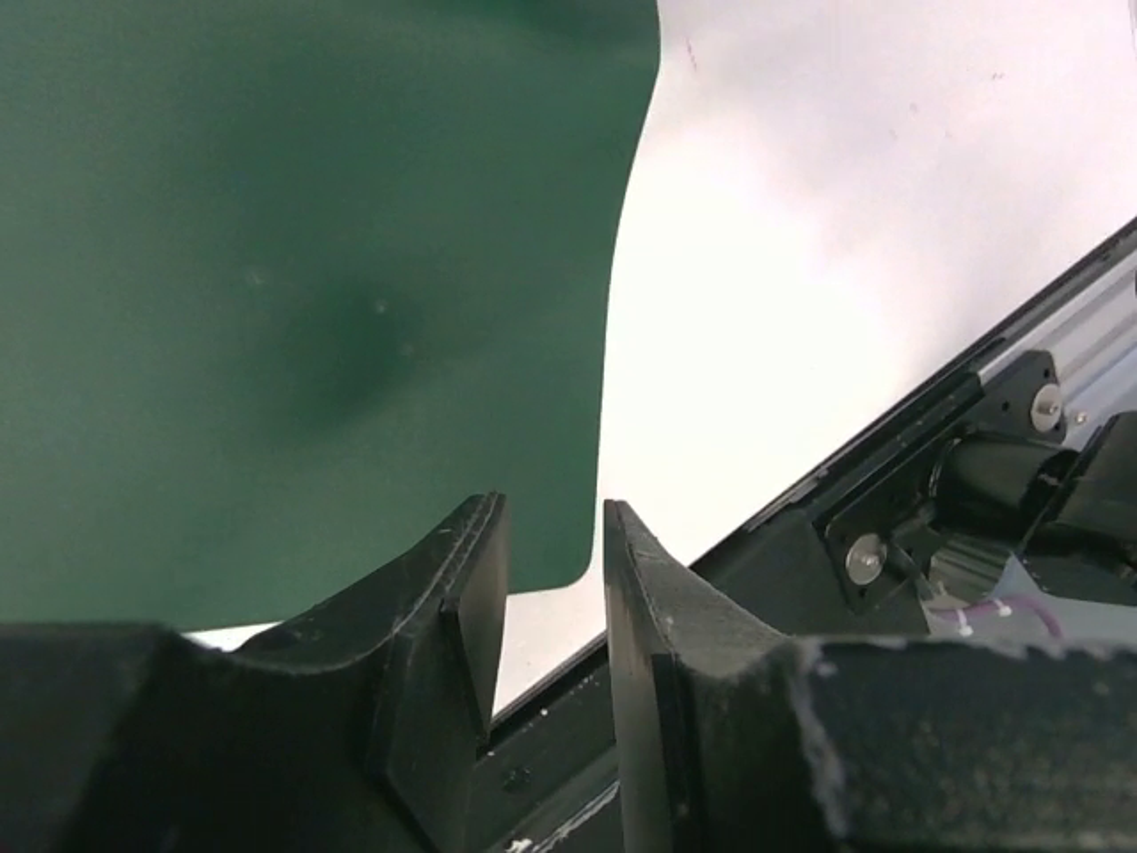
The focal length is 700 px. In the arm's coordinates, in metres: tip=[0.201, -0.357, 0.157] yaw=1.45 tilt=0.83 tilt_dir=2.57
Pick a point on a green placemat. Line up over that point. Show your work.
Green placemat: at (310, 231)
Where the gripper would land: (415, 418)
Offset right in the picture ≈ -0.036 m
Offset up in the picture ≈ 0.071 m
Picture right, in the arm's axes = (cos(yaw), sin(yaw)) = (cos(1.45), sin(1.45)) = (0.121, 0.993)
Picture up, in the arm's axes = (-sin(yaw), cos(yaw)) = (-0.993, 0.121)
Move = offset right · picture right + offset up · picture up = -0.036 · (0.121, 0.993) + 0.071 · (-0.993, 0.121) = (-0.075, -0.027) m
New position = tip + move = (0.201, -0.357) + (-0.075, -0.027) = (0.126, -0.384) m
Distance to move = √((-0.075)² + (-0.027)²) = 0.080 m
Lined up already (within 0.02 m)? 0.080 ≥ 0.02, so no
